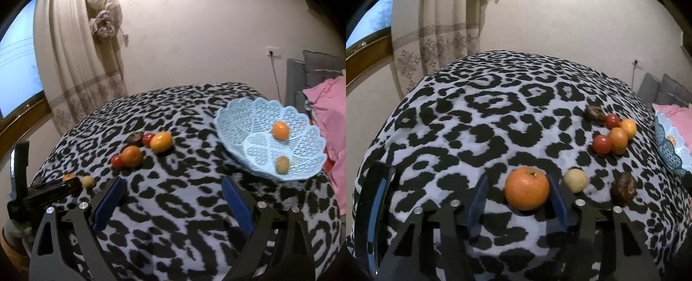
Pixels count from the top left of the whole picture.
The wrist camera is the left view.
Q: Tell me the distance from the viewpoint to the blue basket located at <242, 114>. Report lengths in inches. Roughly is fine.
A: approx. 10 in
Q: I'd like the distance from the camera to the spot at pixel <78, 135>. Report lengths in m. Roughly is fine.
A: approx. 0.39 m
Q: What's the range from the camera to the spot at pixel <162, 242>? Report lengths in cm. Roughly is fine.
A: approx. 12 cm
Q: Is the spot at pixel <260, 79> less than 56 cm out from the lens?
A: no
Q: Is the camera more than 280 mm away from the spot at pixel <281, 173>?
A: no
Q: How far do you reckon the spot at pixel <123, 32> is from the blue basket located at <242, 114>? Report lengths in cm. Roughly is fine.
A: approx. 137 cm
